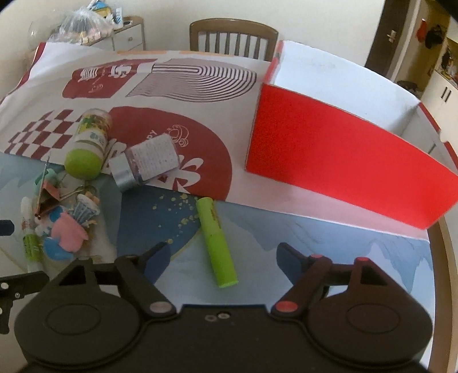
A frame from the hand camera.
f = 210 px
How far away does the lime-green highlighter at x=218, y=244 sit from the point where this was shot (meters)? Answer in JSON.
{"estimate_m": 0.170}
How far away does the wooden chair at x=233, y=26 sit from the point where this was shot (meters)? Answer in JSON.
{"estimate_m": 0.838}
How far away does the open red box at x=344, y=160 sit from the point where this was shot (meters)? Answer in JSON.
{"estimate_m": 0.176}
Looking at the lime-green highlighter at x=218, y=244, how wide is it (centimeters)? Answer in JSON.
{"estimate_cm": 1.7}
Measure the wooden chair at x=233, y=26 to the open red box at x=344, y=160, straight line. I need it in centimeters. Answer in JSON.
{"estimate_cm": 106.5}
